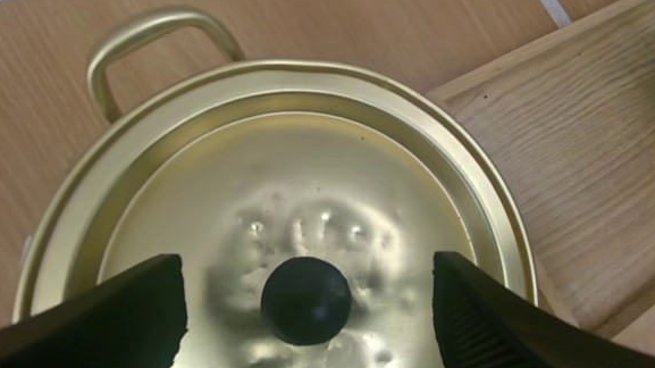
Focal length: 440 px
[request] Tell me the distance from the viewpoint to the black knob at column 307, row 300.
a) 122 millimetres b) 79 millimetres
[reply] a
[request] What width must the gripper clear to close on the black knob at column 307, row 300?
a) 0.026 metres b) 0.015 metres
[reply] a
